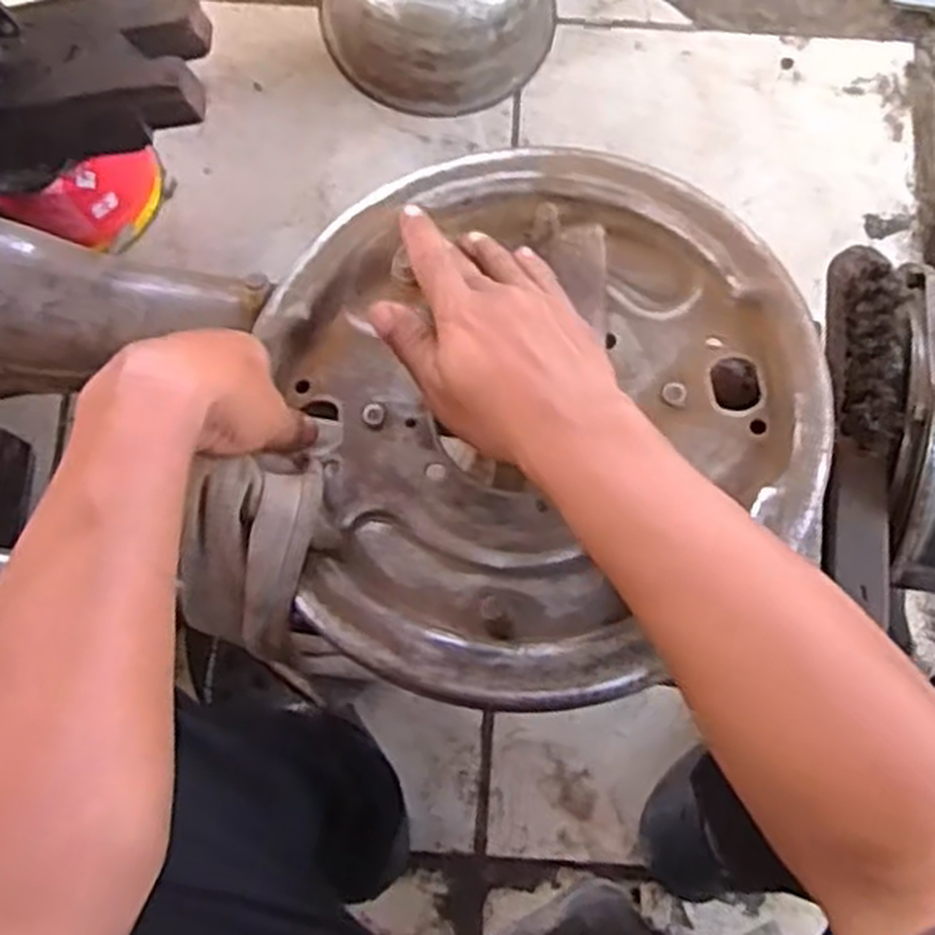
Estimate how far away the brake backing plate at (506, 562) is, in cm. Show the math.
Edge pixels: (275, 377), (830, 377)
Real size ≈ 28.8 cm
Size in the image = 830 − 275 = 555 px
Focal length ≈ 940 px
Distance from the camera = focal length × real size / size in the image = 940 × 28.8 / 555 = 48.8 cm
